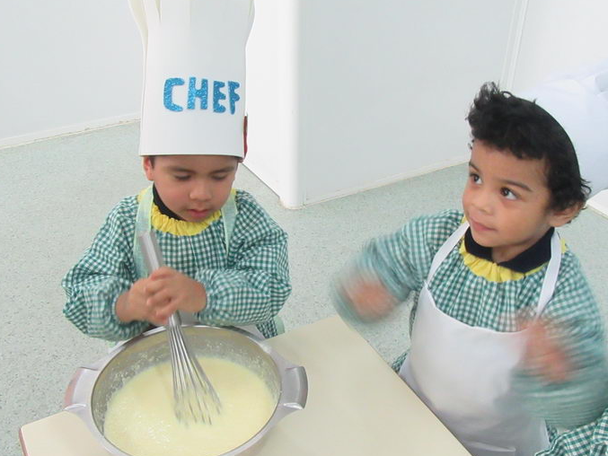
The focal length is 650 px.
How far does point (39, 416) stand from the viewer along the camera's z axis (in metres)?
1.33

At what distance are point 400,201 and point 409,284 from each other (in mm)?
1213

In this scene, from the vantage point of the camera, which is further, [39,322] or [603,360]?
[39,322]

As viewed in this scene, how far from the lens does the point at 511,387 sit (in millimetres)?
825

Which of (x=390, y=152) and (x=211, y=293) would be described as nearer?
(x=211, y=293)

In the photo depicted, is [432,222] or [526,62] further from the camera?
[526,62]

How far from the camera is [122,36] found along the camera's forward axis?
2.43m

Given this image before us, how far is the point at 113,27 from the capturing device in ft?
7.88

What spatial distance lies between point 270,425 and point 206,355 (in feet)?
0.61

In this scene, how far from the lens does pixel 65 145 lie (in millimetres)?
2377

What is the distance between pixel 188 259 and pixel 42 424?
0.28 m

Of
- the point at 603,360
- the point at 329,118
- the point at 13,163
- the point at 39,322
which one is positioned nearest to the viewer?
the point at 603,360

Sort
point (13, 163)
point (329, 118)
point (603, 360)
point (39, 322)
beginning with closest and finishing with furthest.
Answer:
point (603, 360) → point (39, 322) → point (329, 118) → point (13, 163)

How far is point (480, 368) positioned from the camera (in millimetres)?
820

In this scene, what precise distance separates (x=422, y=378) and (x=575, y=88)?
1.39ft

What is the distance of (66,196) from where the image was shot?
6.77 feet

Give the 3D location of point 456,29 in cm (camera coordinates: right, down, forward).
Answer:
(47, -61, 200)

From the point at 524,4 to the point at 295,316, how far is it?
1272 millimetres

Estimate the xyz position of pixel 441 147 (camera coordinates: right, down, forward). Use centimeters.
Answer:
(47, -27, 223)

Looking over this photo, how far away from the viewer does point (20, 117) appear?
7.73 ft

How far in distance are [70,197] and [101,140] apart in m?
0.42

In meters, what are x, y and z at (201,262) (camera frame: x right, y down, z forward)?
(-0.14, 0.05, 0.89)

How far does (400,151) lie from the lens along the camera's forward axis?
2.14m
